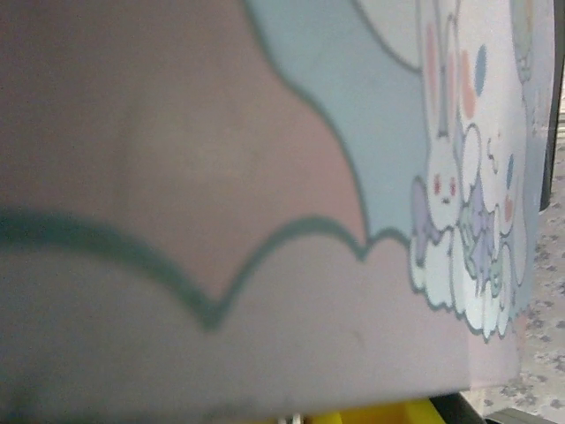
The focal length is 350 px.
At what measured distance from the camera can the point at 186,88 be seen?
4.6 centimetres

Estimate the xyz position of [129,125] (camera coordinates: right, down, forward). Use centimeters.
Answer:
(-1.9, -1.0, 4.2)

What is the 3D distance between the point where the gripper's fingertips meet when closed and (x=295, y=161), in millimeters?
57

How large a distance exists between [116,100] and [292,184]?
2.8 centimetres

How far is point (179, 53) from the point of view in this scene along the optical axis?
4.5 centimetres

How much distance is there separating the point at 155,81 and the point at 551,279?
0.71 metres

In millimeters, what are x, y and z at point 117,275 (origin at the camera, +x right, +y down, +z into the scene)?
(-20, 7, 41)

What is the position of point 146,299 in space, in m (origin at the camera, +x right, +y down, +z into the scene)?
(-0.018, 0.011, 0.043)

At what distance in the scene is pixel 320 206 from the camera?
6.0cm

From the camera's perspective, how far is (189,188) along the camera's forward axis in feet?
0.15

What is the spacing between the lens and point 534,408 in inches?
20.41

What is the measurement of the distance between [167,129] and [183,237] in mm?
14

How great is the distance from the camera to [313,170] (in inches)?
2.32

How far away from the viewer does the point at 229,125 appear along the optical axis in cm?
5.0

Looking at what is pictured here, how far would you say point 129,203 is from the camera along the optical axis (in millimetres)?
42

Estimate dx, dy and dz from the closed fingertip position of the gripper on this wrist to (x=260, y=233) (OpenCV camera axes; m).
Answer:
(-0.005, -0.032, -0.040)

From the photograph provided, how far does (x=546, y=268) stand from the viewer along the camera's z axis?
58.2 cm
